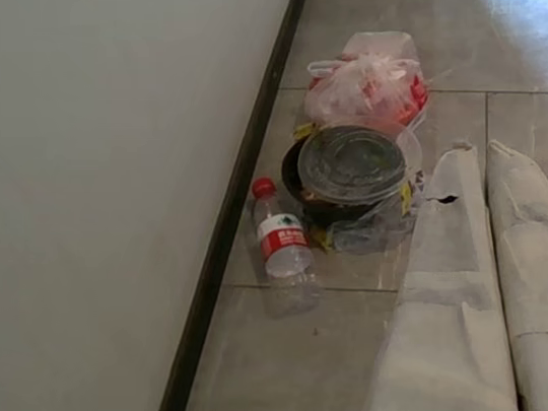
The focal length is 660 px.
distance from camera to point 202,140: 88 cm.
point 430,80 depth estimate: 112 cm.
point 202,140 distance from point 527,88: 56 cm.
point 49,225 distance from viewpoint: 58 cm.
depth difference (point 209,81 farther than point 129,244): 19 cm.
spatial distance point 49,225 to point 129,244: 13 cm.
